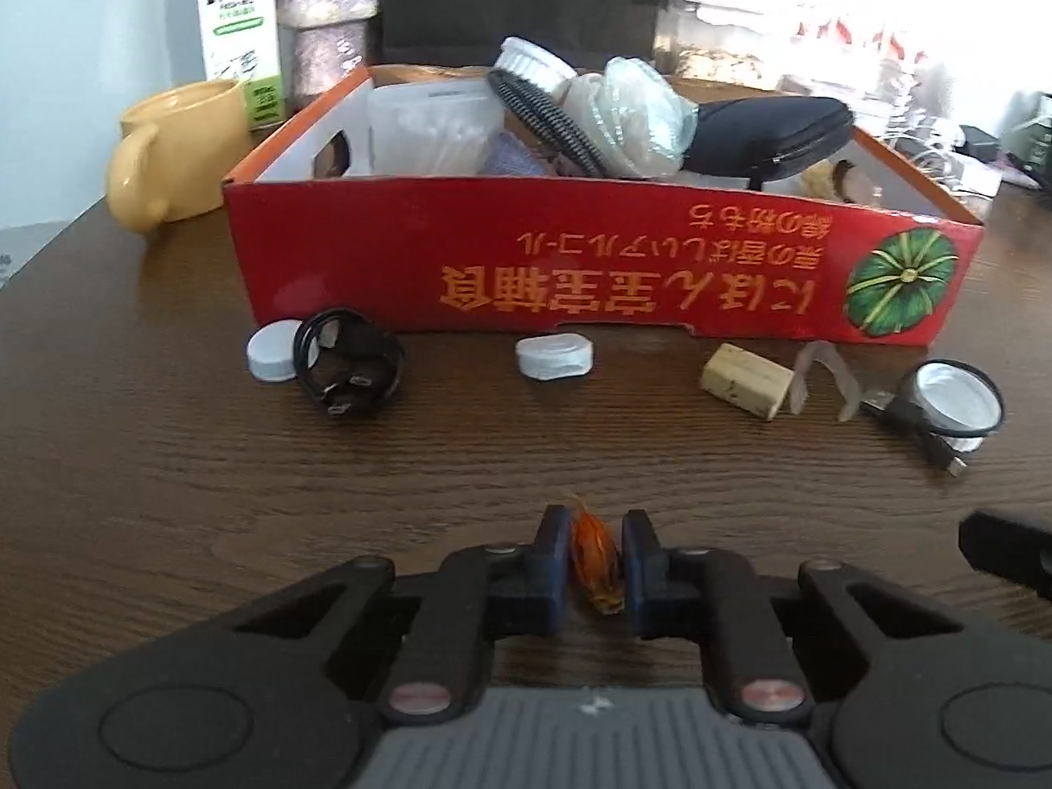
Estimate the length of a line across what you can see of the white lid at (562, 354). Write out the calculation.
True size ≈ 2.8 cm
Endpoints: (518, 361), (592, 351)
Apparent size = √((592 − 518)² + (361 − 351)²) = 75 px
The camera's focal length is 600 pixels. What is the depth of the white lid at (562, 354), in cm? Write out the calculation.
Depth = focal length × true size / apparent size = 600 × 2.8 / 75 = 22.4 cm
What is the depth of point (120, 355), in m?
0.22
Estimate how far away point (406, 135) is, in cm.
25.4
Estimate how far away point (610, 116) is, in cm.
25.4
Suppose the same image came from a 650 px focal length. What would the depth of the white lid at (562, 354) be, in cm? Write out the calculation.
Depth = focal length × true size / apparent size = 650 × 2.8 / 75 = 24.3 cm
